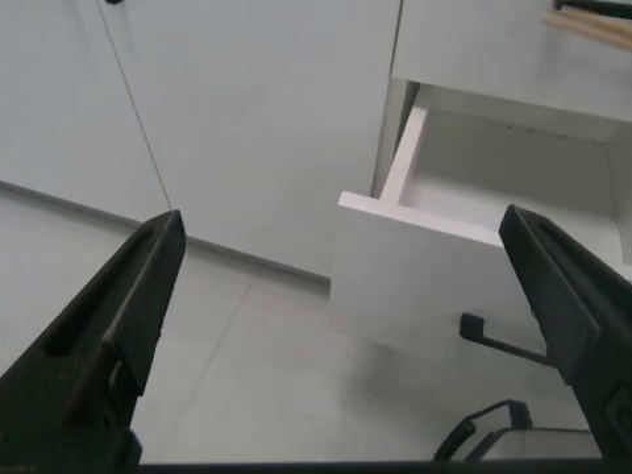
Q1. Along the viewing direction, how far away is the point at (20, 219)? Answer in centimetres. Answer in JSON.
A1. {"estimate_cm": 104.3}

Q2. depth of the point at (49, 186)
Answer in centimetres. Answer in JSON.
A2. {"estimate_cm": 91.1}

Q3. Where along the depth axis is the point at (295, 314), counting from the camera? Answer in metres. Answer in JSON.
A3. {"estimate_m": 0.902}

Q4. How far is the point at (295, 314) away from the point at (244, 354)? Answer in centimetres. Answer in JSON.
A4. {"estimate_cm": 13.2}

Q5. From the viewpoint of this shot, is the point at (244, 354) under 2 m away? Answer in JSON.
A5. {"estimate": true}

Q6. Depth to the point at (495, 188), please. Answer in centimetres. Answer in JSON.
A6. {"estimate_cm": 63.5}

